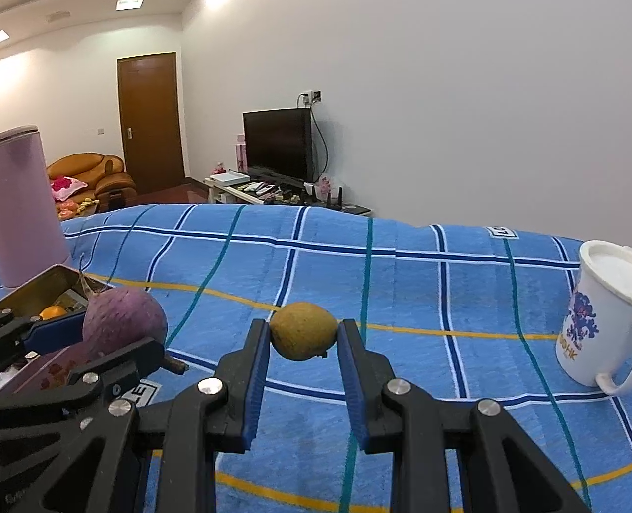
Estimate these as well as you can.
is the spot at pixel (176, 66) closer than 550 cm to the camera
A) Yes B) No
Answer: A)
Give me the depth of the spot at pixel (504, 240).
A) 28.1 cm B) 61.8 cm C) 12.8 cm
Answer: A)
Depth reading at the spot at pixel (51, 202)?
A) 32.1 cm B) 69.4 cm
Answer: A)
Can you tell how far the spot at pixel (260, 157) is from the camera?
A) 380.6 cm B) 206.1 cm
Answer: B)
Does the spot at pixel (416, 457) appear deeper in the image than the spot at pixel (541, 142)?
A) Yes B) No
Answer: B)
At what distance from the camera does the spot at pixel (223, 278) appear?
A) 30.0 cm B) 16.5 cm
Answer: A)
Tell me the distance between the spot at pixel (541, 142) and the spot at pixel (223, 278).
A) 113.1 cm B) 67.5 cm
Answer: A)
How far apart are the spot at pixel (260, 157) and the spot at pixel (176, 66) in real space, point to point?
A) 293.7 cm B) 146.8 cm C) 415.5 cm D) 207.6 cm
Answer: A)
